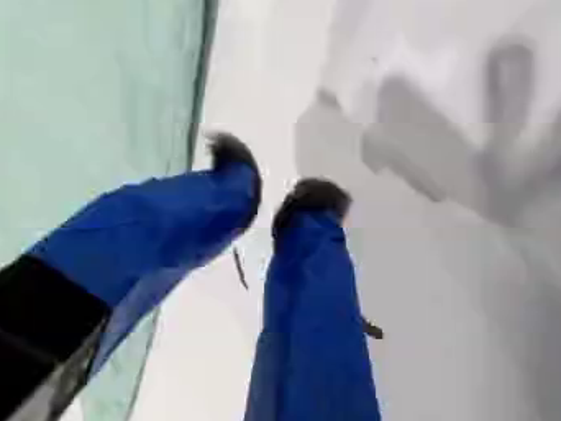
From the camera, how far is point (529,272) (inches)? Format: JSON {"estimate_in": 6.9}
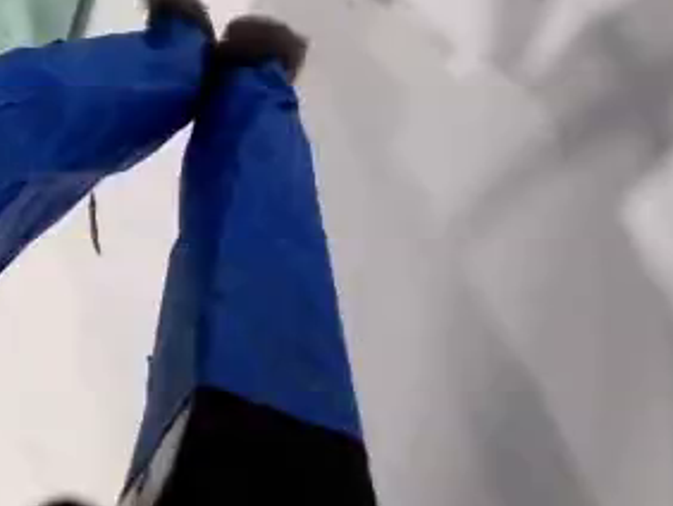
From the camera, how far is point (652,146) (inches)? Format: JSON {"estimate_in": 7.4}
